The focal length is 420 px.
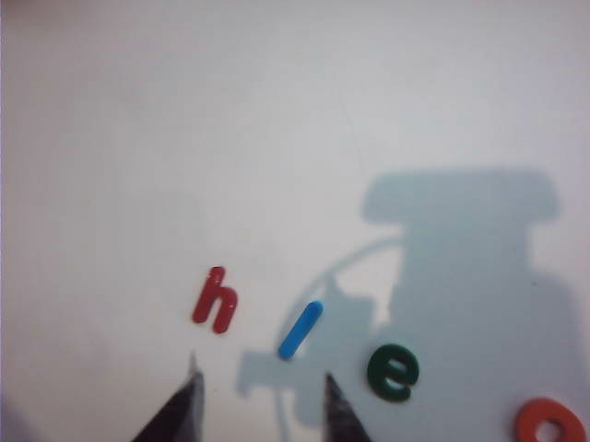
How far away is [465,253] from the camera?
0.627 ft

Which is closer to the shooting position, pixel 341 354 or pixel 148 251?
pixel 341 354

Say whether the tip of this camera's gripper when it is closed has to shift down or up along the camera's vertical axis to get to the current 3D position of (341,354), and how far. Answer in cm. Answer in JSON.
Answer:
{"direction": "down", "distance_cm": 2.7}

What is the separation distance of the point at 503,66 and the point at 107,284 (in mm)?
244

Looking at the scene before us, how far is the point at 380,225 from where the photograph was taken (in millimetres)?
206

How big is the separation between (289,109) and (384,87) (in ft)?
0.172

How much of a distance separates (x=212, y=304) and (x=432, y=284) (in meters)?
0.113

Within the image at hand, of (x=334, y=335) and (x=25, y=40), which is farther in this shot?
(x=25, y=40)

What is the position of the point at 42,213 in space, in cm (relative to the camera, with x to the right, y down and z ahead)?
(-16.9, -0.4, 27.7)

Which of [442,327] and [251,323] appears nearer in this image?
[442,327]

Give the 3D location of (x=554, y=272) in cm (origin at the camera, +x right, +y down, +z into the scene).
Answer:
(10.8, 2.2, 17.9)

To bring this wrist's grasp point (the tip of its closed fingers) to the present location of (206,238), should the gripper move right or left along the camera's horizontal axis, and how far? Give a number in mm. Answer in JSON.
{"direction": "left", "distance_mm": 43}

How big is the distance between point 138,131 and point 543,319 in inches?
9.54

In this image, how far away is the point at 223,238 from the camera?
0.758 ft

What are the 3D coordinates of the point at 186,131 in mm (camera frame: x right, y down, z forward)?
(-68, -53, 253)

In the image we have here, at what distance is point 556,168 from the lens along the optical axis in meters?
0.186

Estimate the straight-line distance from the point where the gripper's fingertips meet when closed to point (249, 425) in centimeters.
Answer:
13.0

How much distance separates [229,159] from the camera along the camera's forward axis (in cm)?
24.0

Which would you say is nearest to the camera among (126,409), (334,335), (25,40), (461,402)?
(461,402)

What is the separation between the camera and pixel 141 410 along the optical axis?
0.746 feet

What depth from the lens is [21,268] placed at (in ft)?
0.897

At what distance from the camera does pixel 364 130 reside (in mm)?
218

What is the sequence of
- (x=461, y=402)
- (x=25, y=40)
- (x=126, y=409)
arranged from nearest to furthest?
(x=461, y=402) → (x=126, y=409) → (x=25, y=40)

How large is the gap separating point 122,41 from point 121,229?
0.131m

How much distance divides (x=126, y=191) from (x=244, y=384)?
0.135 m

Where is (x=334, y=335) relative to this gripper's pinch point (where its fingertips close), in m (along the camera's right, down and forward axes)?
(0.025, 0.019, 0.107)

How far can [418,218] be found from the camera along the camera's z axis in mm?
200
